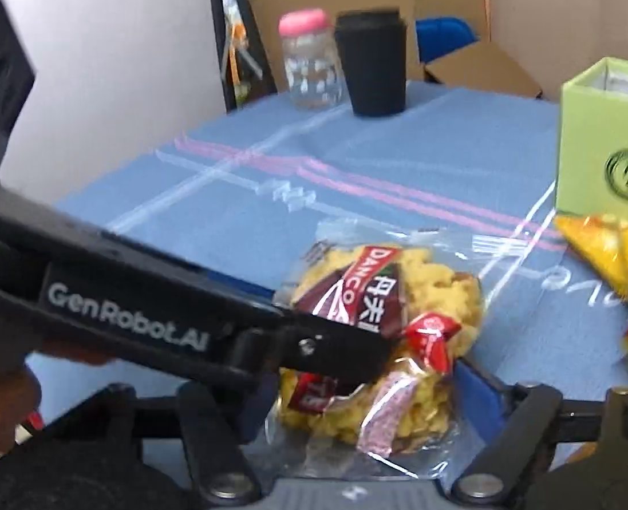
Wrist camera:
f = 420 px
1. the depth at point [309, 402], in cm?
14.6 cm
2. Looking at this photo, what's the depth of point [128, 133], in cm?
75.6 cm
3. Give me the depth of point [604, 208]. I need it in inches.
9.3 in
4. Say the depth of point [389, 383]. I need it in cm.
13.2 cm
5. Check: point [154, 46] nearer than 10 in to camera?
no
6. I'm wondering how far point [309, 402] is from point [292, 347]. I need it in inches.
1.5 in
